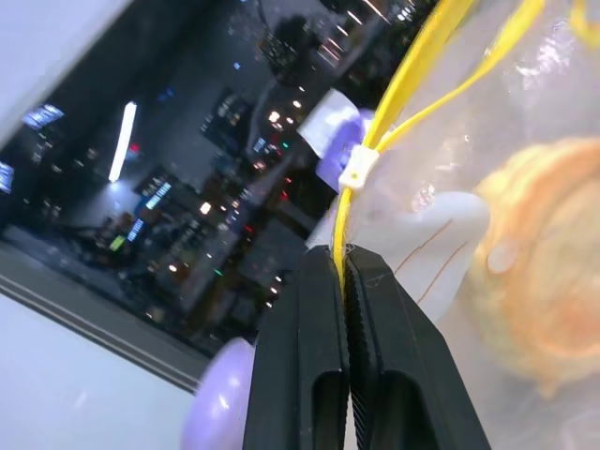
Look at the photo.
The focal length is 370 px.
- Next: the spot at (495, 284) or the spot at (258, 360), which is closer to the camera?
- the spot at (258, 360)
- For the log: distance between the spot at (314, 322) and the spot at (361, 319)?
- 9 millimetres
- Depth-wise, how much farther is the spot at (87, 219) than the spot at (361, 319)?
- 785 millimetres
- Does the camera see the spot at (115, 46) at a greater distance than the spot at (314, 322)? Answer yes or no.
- yes
